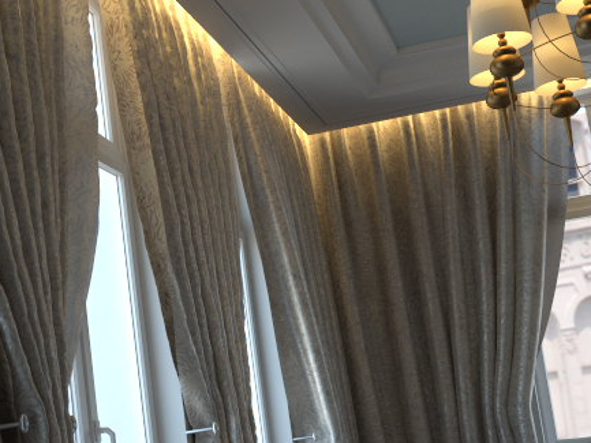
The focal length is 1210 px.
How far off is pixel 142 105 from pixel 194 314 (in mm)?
1209

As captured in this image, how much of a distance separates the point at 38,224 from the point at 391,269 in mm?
5605

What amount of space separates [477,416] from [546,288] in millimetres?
1233

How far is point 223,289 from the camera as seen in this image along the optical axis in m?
7.31

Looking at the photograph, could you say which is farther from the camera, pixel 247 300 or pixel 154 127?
pixel 247 300

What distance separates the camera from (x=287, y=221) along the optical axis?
8984 mm

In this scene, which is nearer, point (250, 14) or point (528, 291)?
point (250, 14)

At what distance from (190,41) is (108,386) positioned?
2372mm

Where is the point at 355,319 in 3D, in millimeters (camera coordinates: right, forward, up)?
(514, 10297, -840)

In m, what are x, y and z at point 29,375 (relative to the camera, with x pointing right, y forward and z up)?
(-1.01, 4.62, -0.59)

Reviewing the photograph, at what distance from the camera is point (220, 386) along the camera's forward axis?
702 centimetres

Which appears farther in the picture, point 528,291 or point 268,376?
point 528,291

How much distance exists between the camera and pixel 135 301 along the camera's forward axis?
6.98 m

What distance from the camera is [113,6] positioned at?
21.9 feet

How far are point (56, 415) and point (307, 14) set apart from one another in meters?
3.98

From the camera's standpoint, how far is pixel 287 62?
28.9 ft

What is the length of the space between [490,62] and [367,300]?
5290mm

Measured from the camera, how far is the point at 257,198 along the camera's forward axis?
9.03m

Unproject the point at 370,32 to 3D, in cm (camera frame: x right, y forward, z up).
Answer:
(56, 904, 141)

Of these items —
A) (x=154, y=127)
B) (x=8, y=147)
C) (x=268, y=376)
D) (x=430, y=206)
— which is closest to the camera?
(x=8, y=147)

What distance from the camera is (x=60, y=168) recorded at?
552 centimetres

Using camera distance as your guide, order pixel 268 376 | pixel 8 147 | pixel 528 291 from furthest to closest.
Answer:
pixel 528 291 → pixel 268 376 → pixel 8 147

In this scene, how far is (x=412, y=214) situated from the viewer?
10373 mm
